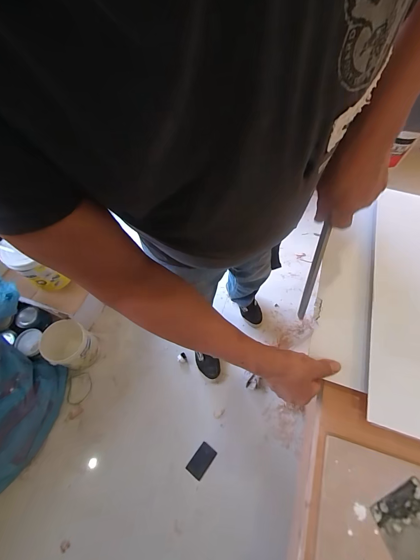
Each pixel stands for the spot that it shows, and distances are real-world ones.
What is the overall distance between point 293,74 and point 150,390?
46.01 inches

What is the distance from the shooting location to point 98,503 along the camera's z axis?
95.4 cm

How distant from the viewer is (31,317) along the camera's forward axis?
1.26m

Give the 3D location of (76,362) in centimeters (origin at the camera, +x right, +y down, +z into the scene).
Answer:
(-57.2, 35.4, 111.7)

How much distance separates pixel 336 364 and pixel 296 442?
2.761 ft

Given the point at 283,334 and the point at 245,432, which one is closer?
the point at 245,432

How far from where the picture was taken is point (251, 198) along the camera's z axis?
26.6 cm

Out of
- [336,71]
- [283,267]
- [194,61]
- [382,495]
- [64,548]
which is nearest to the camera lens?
[194,61]

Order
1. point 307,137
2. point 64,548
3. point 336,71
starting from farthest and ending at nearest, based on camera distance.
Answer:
point 64,548 > point 307,137 > point 336,71

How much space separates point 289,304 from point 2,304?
1197mm

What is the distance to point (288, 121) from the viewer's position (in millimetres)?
200

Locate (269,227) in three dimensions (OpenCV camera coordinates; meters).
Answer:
(0.077, -0.068, 0.340)

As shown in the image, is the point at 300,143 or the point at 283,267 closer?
the point at 300,143

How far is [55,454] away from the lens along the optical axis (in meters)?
1.04

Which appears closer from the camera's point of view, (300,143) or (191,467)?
(300,143)

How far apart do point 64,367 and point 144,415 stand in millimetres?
435

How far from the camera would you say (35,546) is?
35.51 inches

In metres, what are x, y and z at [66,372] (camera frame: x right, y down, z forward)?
(-0.644, 0.416, 1.175)

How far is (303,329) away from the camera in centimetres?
126.3

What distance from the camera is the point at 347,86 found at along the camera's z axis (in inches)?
7.53

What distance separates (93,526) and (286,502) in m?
0.70

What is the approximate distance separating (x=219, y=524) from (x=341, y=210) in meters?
1.20

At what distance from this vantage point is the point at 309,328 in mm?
1284
